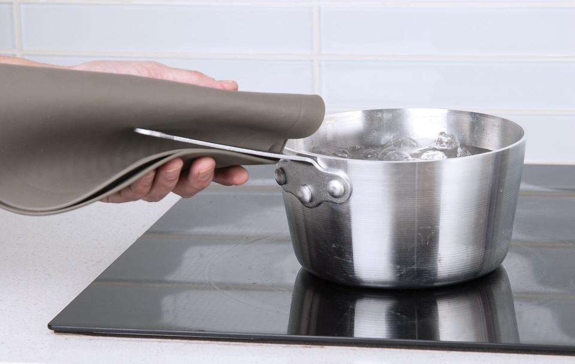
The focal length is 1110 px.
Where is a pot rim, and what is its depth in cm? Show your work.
Position in the image: (415, 161)
Opposite edges: (284, 149), (526, 132)
Size in the image = sqrt((526 - 284)^2 + (149 - 132)^2) = 243 px
True size: about 16.7 cm
Distance = focal length * true size / size in the image = 1110 * 16.7 / 243 = 76.3 cm
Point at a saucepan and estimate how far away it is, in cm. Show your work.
Position in the image: (400, 198)
Opposite edges: (142, 132), (517, 198)
Size in the image = sqrt((517 - 142)^2 + (198 - 132)^2) = 381 px
True size: about 25.6 cm
Distance = focal length * true size / size in the image = 1110 * 25.6 / 381 = 74.6 cm
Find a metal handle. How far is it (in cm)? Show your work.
Position in the image: (286, 173)
Opposite edges: (135, 128), (351, 192)
Size in the image = sqrt((351 - 135)^2 + (192 - 128)^2) = 225 px
True size: about 15.1 cm
Distance = focal length * true size / size in the image = 1110 * 15.1 / 225 = 74.5 cm
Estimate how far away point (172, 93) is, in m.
0.700
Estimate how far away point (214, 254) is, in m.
0.849
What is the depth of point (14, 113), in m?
0.674
